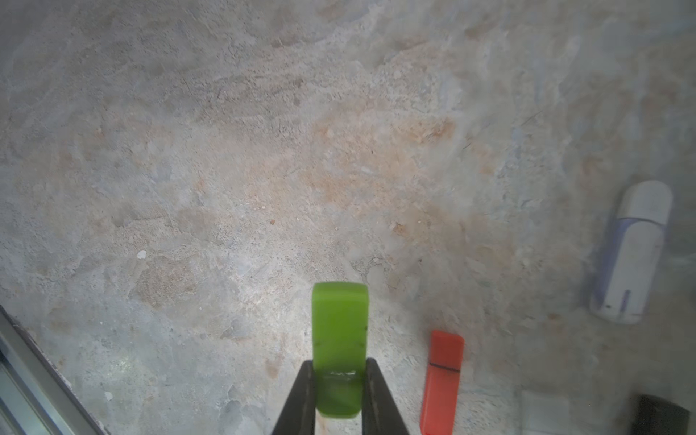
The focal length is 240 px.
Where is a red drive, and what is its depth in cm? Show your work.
Position in the image: (442, 381)
Edge pixels: (425, 381), (458, 386)
Span in pixels = sqrt((458 - 425)^2 + (386 - 381)^2) = 33 px
True span: about 1.8 cm
Distance = focal length * true span / span in pixels = 240 * 1.8 / 33 = 13.1 cm
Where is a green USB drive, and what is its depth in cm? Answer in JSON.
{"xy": [339, 324], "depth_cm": 8.3}
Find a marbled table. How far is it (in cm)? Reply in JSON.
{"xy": [187, 150], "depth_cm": 19.7}
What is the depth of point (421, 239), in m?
0.153
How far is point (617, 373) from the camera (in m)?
0.127
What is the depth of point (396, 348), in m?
0.152
